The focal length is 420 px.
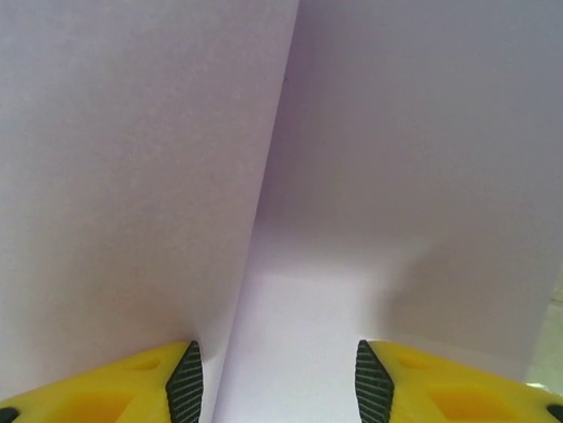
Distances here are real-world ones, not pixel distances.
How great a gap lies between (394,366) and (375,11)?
0.201 feet

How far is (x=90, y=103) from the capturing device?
0.08m

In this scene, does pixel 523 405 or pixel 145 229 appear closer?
pixel 523 405

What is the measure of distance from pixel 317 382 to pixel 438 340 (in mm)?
39

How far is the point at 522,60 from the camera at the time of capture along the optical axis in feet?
0.20

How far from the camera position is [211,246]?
0.293 feet

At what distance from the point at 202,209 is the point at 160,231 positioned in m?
0.01

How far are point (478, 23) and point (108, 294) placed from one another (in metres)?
0.09

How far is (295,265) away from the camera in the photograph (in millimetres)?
101

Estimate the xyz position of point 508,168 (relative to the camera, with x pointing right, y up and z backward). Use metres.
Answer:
(0.038, 0.007, -0.070)

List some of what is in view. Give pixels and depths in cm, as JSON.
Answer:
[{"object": "paper", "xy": [416, 159], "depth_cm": 7.6}]

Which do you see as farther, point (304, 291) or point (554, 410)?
point (304, 291)

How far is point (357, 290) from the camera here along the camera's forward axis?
0.317 ft

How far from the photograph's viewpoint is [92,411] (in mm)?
71

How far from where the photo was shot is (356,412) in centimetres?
11.7

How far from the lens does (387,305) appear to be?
0.311 feet

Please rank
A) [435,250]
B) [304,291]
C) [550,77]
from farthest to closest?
[304,291] > [435,250] > [550,77]

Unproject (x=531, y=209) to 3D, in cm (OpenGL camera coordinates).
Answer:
(4.2, 0.0, -7.2)
